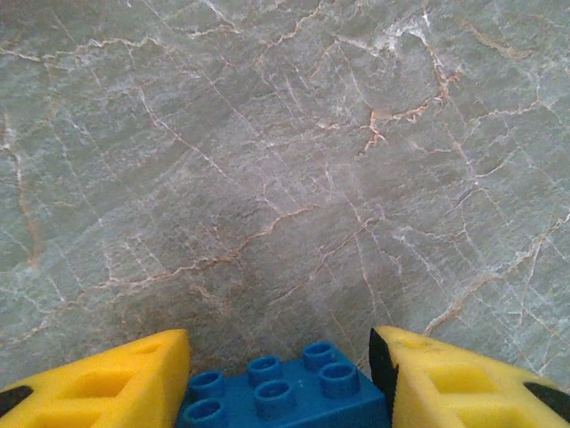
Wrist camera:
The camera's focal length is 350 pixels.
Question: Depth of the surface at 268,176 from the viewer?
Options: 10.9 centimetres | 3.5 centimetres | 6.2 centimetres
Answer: 10.9 centimetres

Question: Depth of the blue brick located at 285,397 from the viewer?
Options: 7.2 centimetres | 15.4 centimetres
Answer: 7.2 centimetres

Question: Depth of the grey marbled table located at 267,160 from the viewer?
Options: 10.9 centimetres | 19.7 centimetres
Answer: 10.9 centimetres

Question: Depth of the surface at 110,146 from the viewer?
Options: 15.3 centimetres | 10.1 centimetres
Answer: 10.1 centimetres

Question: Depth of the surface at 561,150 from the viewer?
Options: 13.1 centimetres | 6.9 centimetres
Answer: 13.1 centimetres

